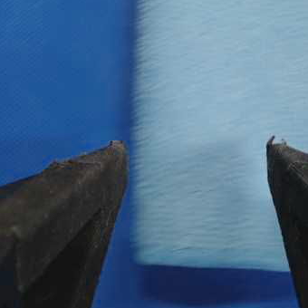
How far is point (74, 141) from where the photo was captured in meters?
0.198

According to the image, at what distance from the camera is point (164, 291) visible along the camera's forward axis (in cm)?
18.3

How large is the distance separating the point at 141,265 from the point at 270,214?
0.145ft

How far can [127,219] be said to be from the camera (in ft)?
0.619

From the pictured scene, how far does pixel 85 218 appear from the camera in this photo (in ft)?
0.414

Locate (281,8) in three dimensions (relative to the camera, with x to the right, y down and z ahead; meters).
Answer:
(0.042, -0.048, 0.185)

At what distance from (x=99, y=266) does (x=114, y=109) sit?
0.229ft

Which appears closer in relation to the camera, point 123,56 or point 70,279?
point 70,279

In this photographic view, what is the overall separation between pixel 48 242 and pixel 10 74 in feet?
0.383

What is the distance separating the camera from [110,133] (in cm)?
19.6

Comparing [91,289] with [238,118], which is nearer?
[91,289]

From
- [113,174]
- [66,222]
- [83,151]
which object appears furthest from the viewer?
[83,151]

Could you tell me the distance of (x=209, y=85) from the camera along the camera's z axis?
0.186 m

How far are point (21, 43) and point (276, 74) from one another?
9.1 centimetres

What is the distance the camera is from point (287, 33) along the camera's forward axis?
18.3 cm

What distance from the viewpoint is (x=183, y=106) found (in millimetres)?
186

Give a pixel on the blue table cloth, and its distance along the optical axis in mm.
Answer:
[21,41], 208 mm

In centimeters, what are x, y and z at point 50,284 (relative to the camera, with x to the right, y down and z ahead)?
(-2.3, 2.9, 13.0)
